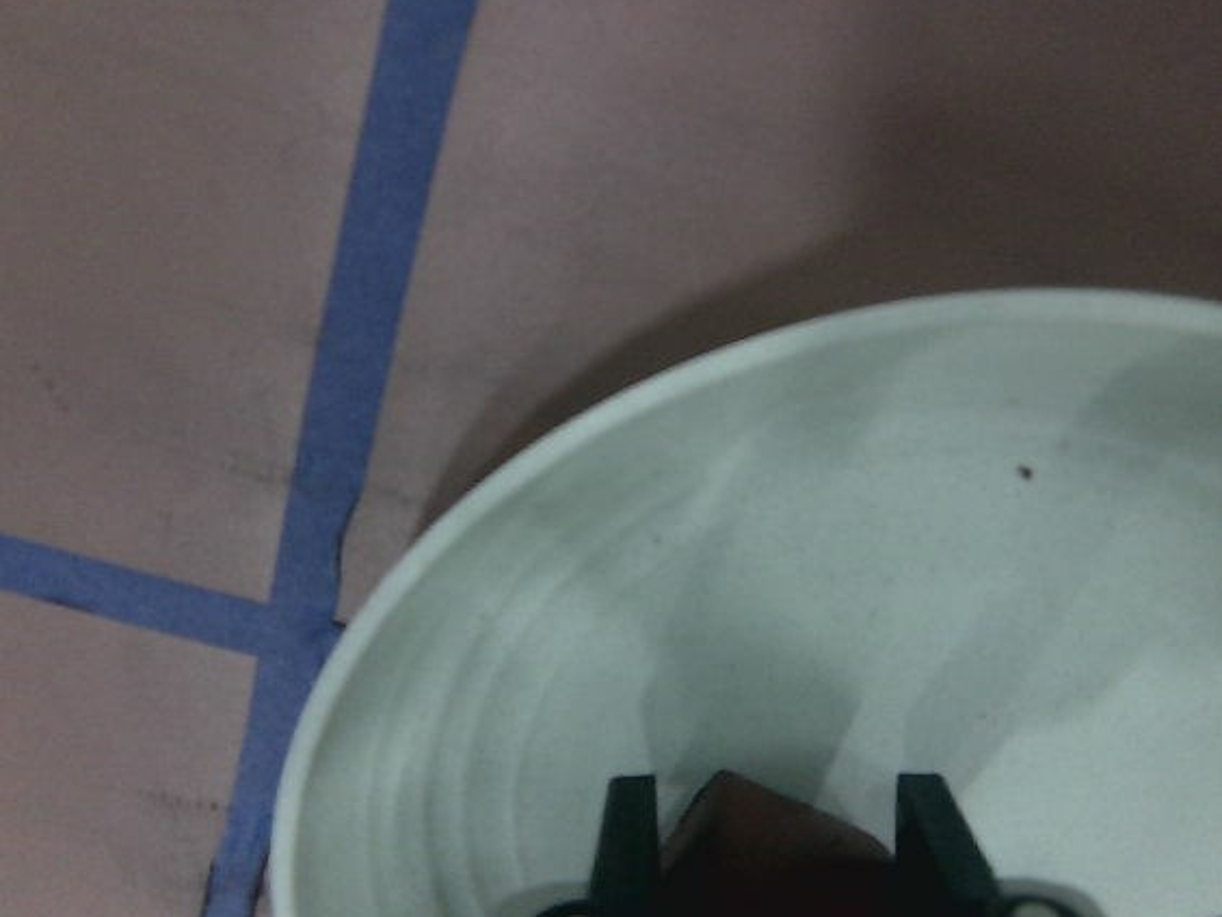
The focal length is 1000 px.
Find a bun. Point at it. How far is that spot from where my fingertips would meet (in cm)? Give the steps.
Where the fingertips would meet: pixel (775, 836), depth ≈ 16.0 cm
Bun: pixel (762, 883), depth ≈ 14.1 cm
Forward = object depth − fingertip depth = 14.1 − 16.0 = -1.9 cm
Right of the fingertips ≈ -0.3 cm
Down from the fingertips ≈ 0.0 cm
Total distance = √(forward² + right² + down²) = √((-1.9)² + (-0.3)² + 0.0²) = 1.9 cm
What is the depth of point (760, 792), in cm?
16.1
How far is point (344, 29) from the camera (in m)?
0.123
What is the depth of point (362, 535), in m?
0.150
